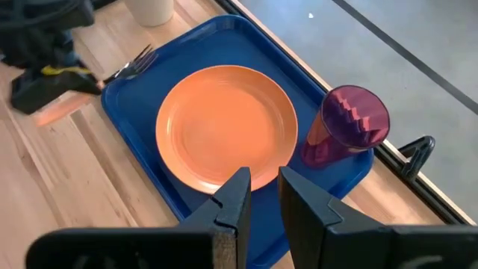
### With the camera held level facing north, which way from centre lies the cup, east or west?
east

### If a curtain were drawn across the photo starting from the right edge, would the cup be hidden before the centre is?
yes

